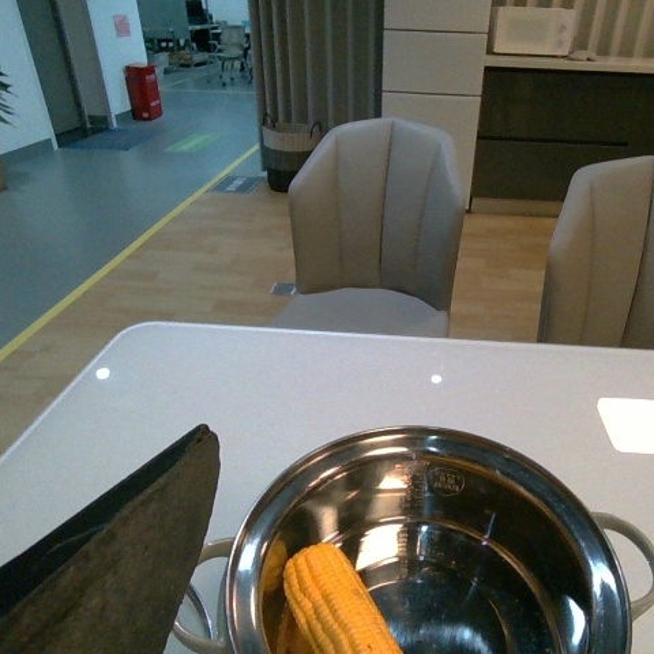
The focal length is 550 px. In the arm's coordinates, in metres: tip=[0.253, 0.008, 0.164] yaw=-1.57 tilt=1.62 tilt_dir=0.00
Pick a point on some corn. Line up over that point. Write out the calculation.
Corn: pixel (335, 613)
Where the gripper would land: below the image
Gap right in the image ≈ -0.035 m
Gap up in the image ≈ 0.133 m
Image right, in the arm's axes = (cos(yaw), sin(yaw)) = (cos(-1.57), sin(-1.57)) = (0.001, -1.000)
Image up, in the arm's axes = (-sin(yaw), cos(yaw)) = (1.000, 0.001)
Move = gap right * image right + gap up * image up = -0.035 * (0.001, -1.000) + 0.133 * (1.000, 0.001) = (0.133, 0.035) m
New position = tip + move = (0.253, 0.008) + (0.133, 0.035) = (0.386, 0.043) m
Length of the move = sqrt(0.133^2 + 0.035^2) = 0.138 m
Already lined up (within 0.02 m)? 0.138 >= 0.02, so no
